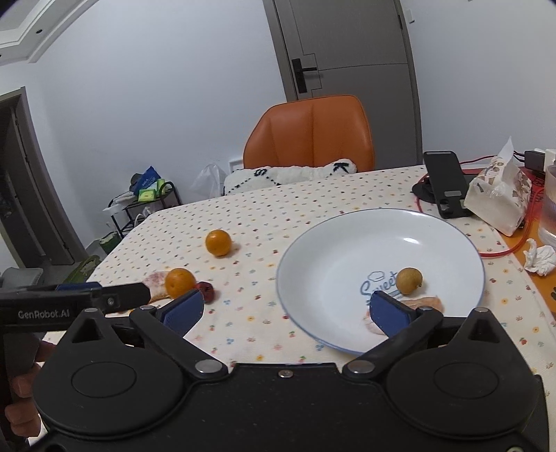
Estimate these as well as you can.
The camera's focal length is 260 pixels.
Camera distance of the tissue pack at 499,198?
A. 25.3 centimetres
B. 120.4 centimetres
C. 55.2 centimetres
D. 11.6 centimetres
A.
Depth-wise, which is further back, the spot at 228,256 or the table at 264,215?
A. the table at 264,215
B. the spot at 228,256
A.
Give me the depth of the white plate at 334,250.
A. 30.4 centimetres
B. 51.6 centimetres
C. 10.5 centimetres
D. 17.9 centimetres
A.
Give the 3D distance separating the table at 264,215 and the spot at 158,153.
A. 346.1 centimetres
B. 174.2 centimetres
C. 687.7 centimetres
D. 87.7 centimetres
B.
quick q: the phone stand at 447,184 under 14 centimetres from the cam?
A. Yes
B. No
B.
What's the camera depth reading for the spot at 480,177?
A. 27.4 centimetres
B. 4.4 centimetres
C. 14.9 centimetres
D. 8.1 centimetres
A.
Please tell me the depth of the spot at 266,41 as seen from the camera.
A. 281.6 centimetres
B. 134.5 centimetres
B.
